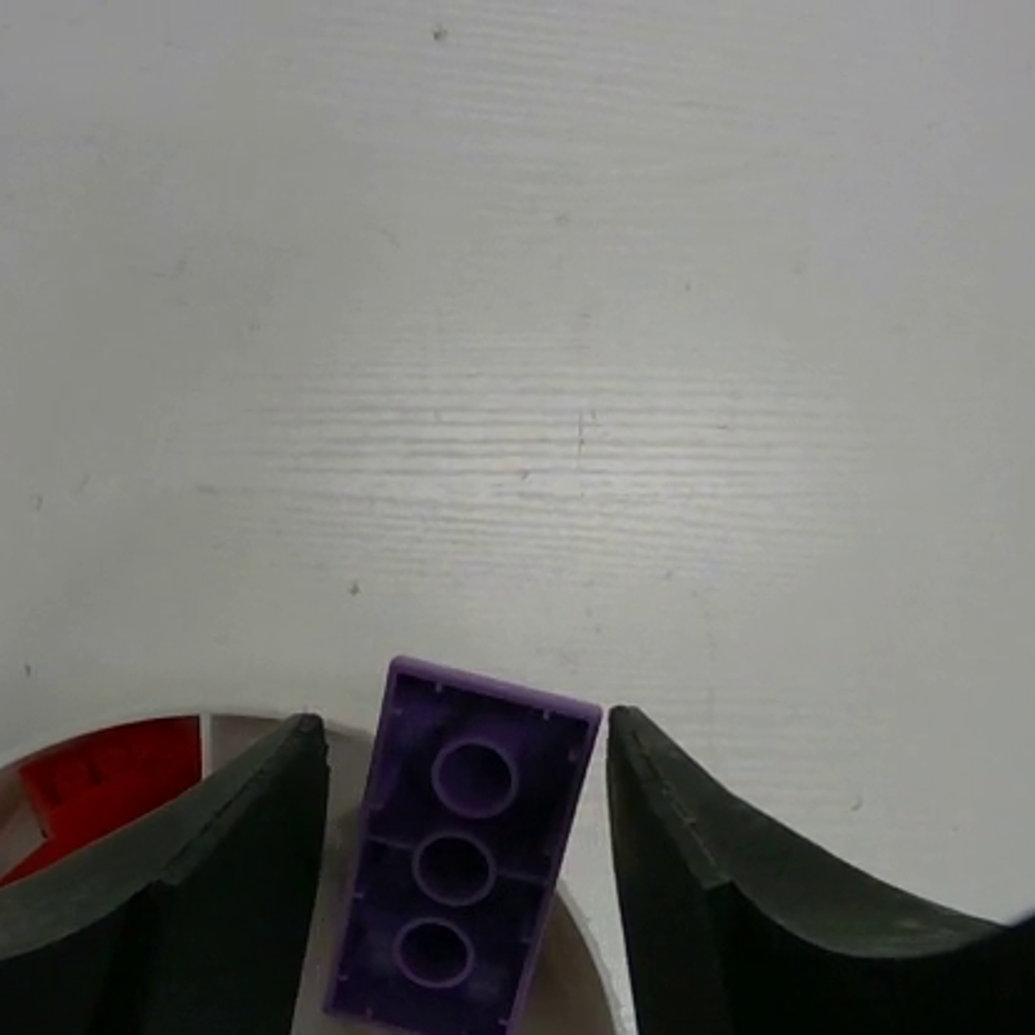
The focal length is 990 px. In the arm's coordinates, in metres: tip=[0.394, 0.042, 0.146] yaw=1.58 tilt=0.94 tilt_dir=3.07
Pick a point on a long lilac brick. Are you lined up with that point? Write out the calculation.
Long lilac brick: at (477, 771)
Going straight down, the gripper lands at: (466, 733)
Error right in the image ~ 0.002 m
Error up in the image ~ -0.006 m
Image right, in the arm's axes = (cos(yaw), sin(yaw)) = (cos(1.58), sin(1.58)) = (-0.009, 1.000)
Image up, in the arm's axes = (-sin(yaw), cos(yaw)) = (-1.000, -0.009)
Move = error right * image right + error up * image up = 0.002 * (-0.009, 1.000) + (-0.006) * (-1.000, -0.009) = (0.006, 0.002) m
Target = tip + move = (0.394, 0.042) + (0.006, 0.002) = (0.400, 0.044) m
Length of the move = sqrt(0.006**2 + 0.002**2) = 0.006 m
Lined up (within 0.02 m)? 0.006 < 0.02, so yes
